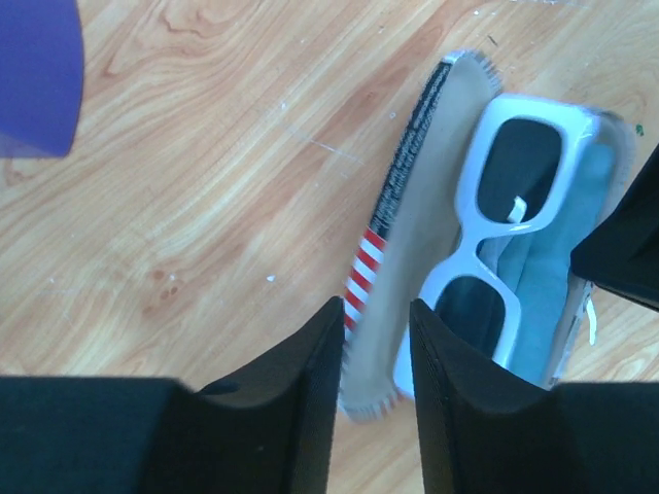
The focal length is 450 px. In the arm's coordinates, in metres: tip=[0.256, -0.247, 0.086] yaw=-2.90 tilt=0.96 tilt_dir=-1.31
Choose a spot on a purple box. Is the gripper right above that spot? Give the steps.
Purple box: at (6, 41)
Going straight down, the gripper lands at: (377, 303)
Error right in the picture ≈ -0.163 m
Error up in the picture ≈ 0.110 m
Picture right, in the arm's axes = (cos(yaw), sin(yaw)) = (cos(-2.90), sin(-2.90)) = (-0.971, -0.239)
Picture up, in the arm's axes = (-sin(yaw), cos(yaw)) = (0.239, -0.971)
Move = error right * picture right + error up * picture up = -0.163 * (-0.971, -0.239) + 0.110 * (0.239, -0.971) = (0.185, -0.068) m
Goal = tip + move = (0.256, -0.247) + (0.185, -0.068) = (0.441, -0.315) m
Distance to move = sqrt(0.185^2 + (-0.068)^2) = 0.197 m
Lined up (within 0.02 m)? 0.197 >= 0.02, so no
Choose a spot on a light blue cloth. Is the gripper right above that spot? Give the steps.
Light blue cloth: at (533, 261)
Going straight down, the gripper lands at: (377, 303)
Error right in the picture ≈ 0.063 m
Error up in the picture ≈ 0.018 m
Picture right, in the arm's axes = (cos(yaw), sin(yaw)) = (cos(-2.90), sin(-2.90)) = (-0.971, -0.239)
Picture up, in the arm's axes = (-sin(yaw), cos(yaw)) = (0.239, -0.971)
Move = error right * picture right + error up * picture up = 0.063 * (-0.971, -0.239) + 0.018 * (0.239, -0.971) = (-0.057, -0.033) m
Goal = tip + move = (0.256, -0.247) + (-0.057, -0.033) = (0.199, -0.280) m
Distance to move = sqrt((-0.057)^2 + (-0.033)^2) = 0.066 m
Lined up (within 0.02 m)? 0.066 >= 0.02, so no
